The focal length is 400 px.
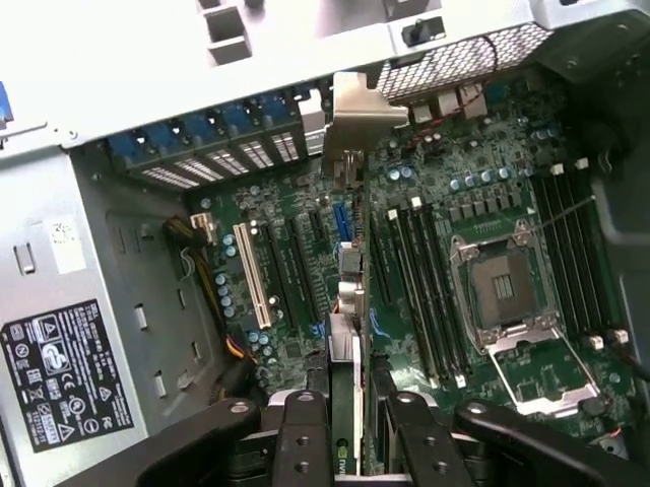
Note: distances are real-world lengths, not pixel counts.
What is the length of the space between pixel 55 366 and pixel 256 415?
0.145 metres

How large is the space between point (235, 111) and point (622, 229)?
0.309 metres

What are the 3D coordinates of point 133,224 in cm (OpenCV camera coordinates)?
(-11.2, -1.4, 23.5)

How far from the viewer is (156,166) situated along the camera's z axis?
9.29 inches

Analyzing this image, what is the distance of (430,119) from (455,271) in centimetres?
12.5

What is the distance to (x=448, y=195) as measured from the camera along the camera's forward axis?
33.3cm

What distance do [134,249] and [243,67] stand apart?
0.395 ft

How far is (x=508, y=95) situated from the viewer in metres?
0.329

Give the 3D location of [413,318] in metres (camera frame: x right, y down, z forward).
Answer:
(0.075, 0.058, 0.333)

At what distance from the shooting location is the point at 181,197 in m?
0.325

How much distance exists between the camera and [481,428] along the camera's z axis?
3.70 inches

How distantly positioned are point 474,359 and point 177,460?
30.3 cm

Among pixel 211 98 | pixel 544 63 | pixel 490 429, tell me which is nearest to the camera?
pixel 490 429

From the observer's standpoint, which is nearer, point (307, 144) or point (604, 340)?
point (307, 144)

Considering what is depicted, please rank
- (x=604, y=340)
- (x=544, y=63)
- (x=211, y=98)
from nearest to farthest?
(x=211, y=98) < (x=544, y=63) < (x=604, y=340)

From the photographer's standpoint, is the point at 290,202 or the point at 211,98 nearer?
the point at 211,98

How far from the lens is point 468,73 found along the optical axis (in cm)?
28.1

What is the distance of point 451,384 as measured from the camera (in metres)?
0.330

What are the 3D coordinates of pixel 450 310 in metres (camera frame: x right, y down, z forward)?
(0.105, 0.052, 0.331)

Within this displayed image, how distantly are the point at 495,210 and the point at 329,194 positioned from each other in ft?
0.449

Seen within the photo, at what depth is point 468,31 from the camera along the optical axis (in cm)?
18.1

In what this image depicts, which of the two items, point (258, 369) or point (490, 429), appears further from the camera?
point (258, 369)

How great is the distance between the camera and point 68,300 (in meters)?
0.189
